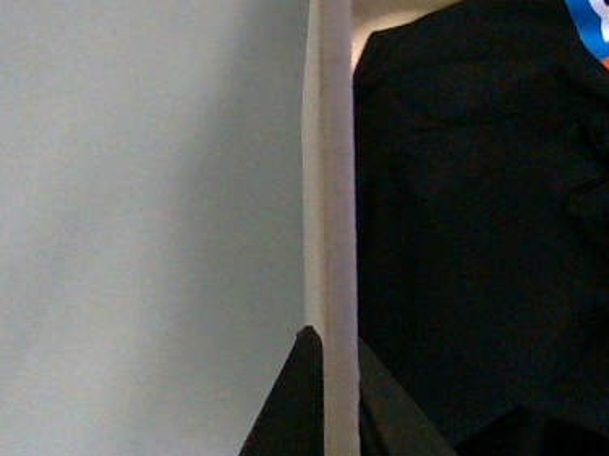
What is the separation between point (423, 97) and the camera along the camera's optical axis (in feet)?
0.877

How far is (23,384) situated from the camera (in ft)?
0.993

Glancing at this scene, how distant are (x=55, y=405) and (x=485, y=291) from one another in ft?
0.669

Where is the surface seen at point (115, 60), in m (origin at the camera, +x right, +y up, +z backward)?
(-0.096, 0.085, -0.323)

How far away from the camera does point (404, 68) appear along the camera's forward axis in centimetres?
26.9

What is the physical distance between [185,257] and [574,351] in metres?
0.175

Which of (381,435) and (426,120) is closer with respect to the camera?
(381,435)

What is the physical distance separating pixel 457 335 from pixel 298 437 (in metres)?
0.191

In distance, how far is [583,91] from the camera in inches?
10.63

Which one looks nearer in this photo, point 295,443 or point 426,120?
point 295,443

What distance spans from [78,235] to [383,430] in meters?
0.268

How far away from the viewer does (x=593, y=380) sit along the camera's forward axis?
0.253 metres

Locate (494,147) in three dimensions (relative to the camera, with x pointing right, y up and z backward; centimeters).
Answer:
(7.7, 3.2, -26.8)

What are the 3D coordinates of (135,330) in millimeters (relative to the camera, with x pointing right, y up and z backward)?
(-82, -50, -308)

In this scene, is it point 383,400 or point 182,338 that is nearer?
point 383,400

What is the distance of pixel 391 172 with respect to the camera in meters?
0.266

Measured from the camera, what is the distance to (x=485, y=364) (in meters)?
0.250

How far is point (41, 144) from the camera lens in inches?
12.46

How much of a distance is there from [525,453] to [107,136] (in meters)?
0.235

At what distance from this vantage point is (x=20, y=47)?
321mm
